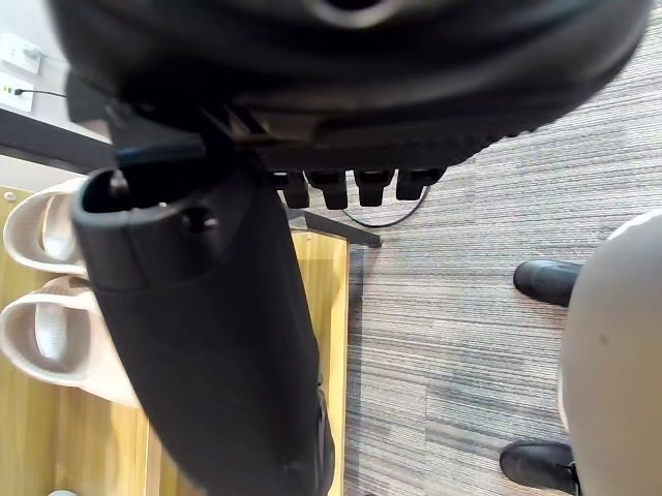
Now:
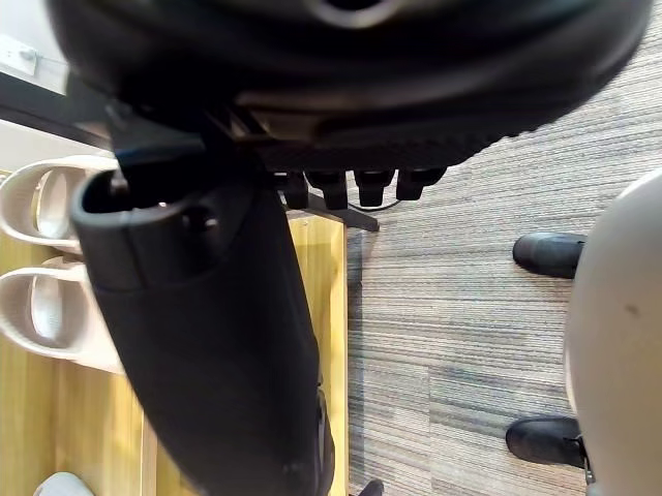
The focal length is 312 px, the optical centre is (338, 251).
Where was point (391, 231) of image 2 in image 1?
[393, 249]
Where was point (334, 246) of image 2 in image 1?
[337, 263]
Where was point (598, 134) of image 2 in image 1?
[602, 166]
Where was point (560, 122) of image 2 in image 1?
[565, 151]
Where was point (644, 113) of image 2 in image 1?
[649, 148]
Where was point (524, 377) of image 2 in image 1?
[520, 402]
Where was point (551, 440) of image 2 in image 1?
[544, 465]
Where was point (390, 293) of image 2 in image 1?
[390, 311]
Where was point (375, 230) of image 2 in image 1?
[377, 247]
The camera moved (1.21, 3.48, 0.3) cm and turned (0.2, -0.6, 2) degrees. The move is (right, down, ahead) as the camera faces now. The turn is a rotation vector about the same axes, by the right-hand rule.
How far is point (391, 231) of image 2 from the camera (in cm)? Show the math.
Match in image 1: (393, 249)
Lens distortion: small
Corrected for the turn = (393, 249) rotated by (-0.2, 0.6, -2) degrees = (396, 248)
Parallax in y = 248 - 231 = 17 px
Pixels from centre = 248 - 251 = -3 px
Depth = (focal length * move down - pixels from centre * move ahead) / parallax = (312 * 3.48 - (-3) * 0.3) / 17 = (1085.76 - (-0.9)) / 17 = 1086.66 / 17 = 63.9 cm
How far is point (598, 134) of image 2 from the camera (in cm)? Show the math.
Match in image 1: (602, 166)
Lens distortion: small
Corrected for the turn = (602, 166) rotated by (-0.2, 0.6, -2) degrees = (604, 157)
Parallax in y = 157 - 134 = 23 px
Pixels from centre = 157 - 251 = -94 px
Depth = (focal length * move down - pixels from centre * move ahead) / parallax = (312 * 3.48 - (-94) * 0.3) / 23 = (1085.76 - (-28.2)) / 23 = 1113.96 / 23 = 48.4 cm
